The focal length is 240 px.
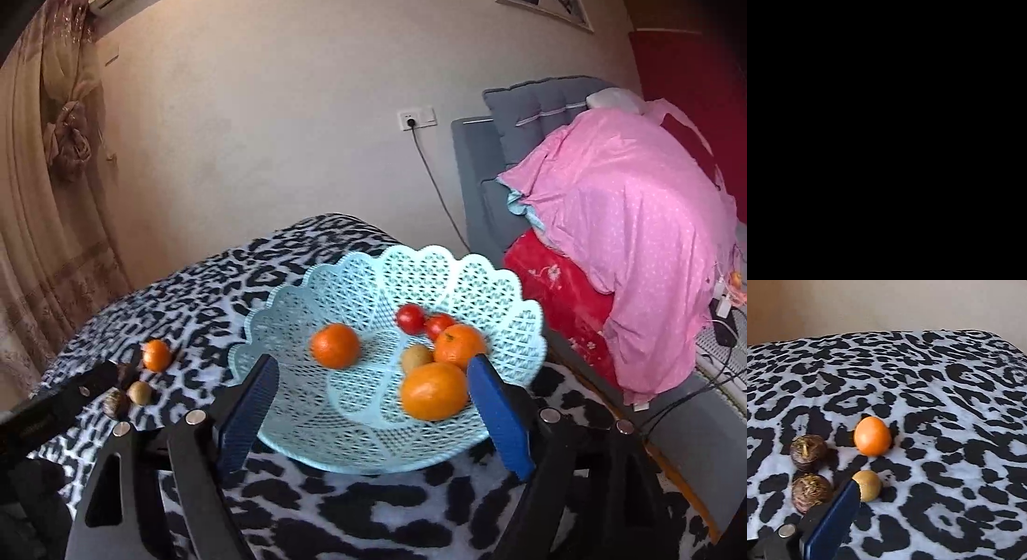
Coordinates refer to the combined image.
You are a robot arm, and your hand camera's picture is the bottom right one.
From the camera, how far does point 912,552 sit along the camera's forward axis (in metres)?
0.17

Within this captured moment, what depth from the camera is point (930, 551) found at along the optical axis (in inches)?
6.66

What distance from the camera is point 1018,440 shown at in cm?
25.5

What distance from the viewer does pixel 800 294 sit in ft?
3.26

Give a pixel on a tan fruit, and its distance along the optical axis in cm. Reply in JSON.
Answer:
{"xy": [869, 485], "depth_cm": 20.0}

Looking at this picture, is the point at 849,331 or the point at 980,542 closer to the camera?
the point at 980,542

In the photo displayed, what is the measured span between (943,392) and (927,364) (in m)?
0.09

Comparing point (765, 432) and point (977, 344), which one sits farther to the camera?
point (977, 344)

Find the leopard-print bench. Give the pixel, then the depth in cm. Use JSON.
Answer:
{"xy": [935, 396], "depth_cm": 31.9}

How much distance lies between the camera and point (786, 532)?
0.08 metres

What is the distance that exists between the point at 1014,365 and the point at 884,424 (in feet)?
0.98

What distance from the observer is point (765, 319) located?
1046 millimetres

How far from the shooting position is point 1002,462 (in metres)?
0.23

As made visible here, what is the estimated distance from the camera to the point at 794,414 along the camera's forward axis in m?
0.29

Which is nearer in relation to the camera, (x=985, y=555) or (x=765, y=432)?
(x=985, y=555)

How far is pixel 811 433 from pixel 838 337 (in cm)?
28.4

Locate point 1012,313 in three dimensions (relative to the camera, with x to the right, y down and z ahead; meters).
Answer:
(0.623, -0.560, 1.046)

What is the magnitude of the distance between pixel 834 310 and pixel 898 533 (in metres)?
1.08

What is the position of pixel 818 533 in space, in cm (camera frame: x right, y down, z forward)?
(-2.6, 3.9, 7.7)
